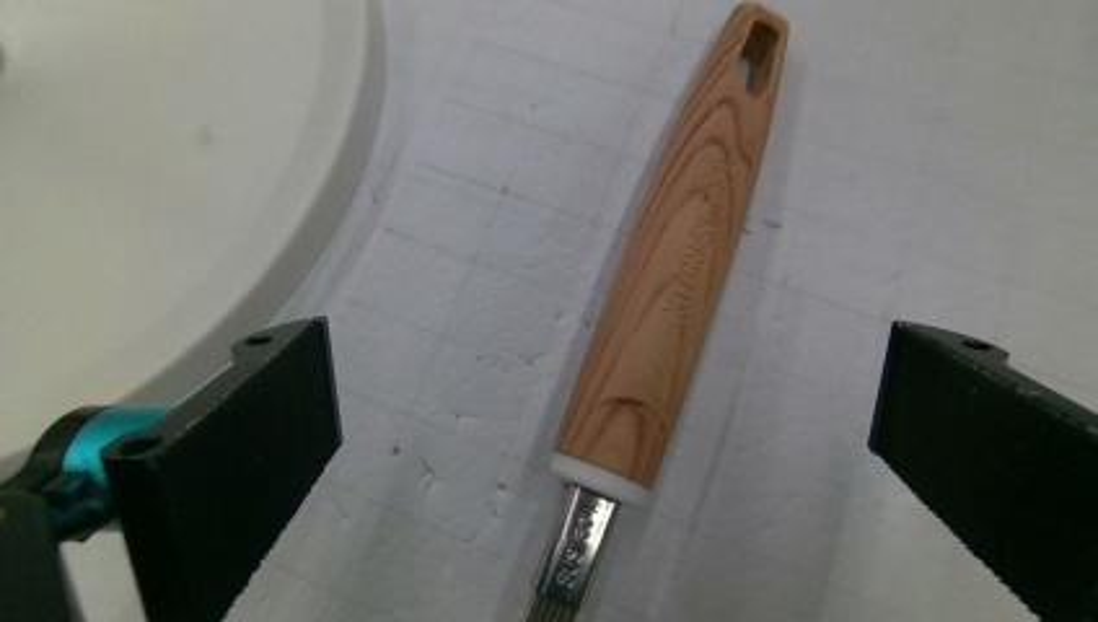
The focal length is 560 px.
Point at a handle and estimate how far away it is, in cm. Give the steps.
Position in the image: (674, 273)
Edges: (632, 233), (728, 266)
Size in the image = sqrt((728 - 632)^2 + (266 - 233)^2) = 102 px
Physical size ≈ 2.1 cm
Distance from the camera = focal length * physical size / size in the image = 560 * 2.1 / 102 = 11.5 cm
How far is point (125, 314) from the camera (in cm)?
12.4
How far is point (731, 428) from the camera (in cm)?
12.3
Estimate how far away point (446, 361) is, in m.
0.129
